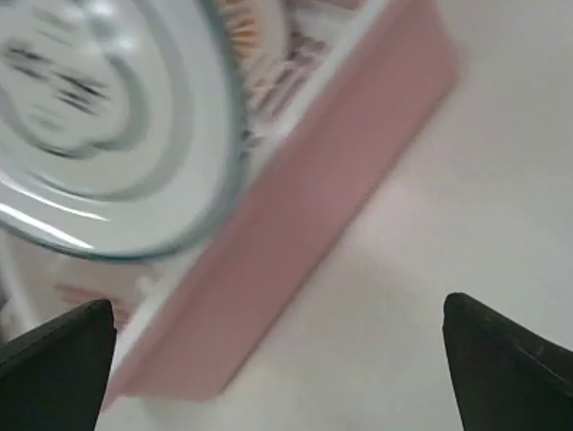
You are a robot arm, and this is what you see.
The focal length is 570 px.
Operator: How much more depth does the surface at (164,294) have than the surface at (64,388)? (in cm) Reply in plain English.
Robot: Measured from the camera, the surface at (164,294) sits behind the surface at (64,388) by 27.0 cm.
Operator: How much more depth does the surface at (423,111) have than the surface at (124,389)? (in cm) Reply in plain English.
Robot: Measured from the camera, the surface at (423,111) sits behind the surface at (124,389) by 6.6 cm.
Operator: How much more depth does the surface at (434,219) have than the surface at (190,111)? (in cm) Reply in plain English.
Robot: Measured from the camera, the surface at (434,219) sits behind the surface at (190,111) by 25.0 cm.
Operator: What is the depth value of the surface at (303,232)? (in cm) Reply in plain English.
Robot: The image puts the surface at (303,232) at a depth of 45.6 cm.
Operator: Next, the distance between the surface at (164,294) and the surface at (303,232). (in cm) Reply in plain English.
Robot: Straight-line distance, the surface at (164,294) to the surface at (303,232): 12.5 cm.
